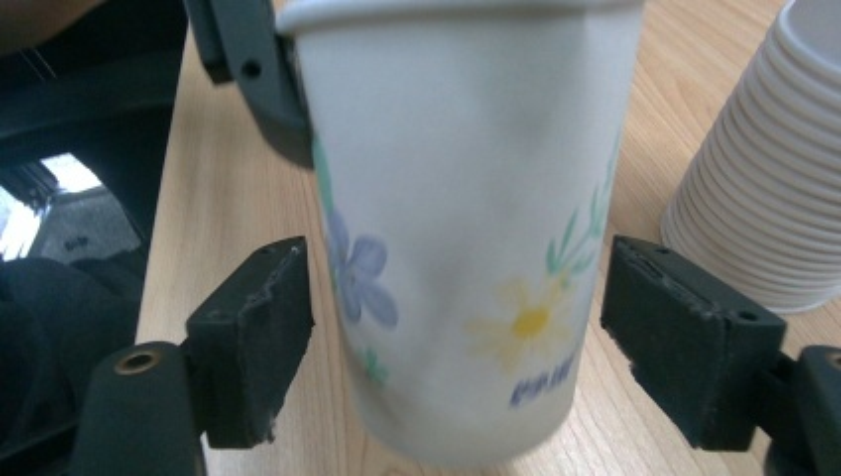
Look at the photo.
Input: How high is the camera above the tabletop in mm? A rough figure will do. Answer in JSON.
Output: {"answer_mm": 171}
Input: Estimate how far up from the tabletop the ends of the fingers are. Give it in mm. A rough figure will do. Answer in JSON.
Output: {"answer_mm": 78}
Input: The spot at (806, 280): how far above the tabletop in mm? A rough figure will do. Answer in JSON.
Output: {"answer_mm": 25}
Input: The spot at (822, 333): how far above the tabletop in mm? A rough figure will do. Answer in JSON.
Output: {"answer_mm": 0}
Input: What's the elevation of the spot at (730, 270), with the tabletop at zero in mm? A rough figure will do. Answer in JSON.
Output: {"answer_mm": 18}
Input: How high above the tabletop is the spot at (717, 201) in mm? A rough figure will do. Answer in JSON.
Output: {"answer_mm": 41}
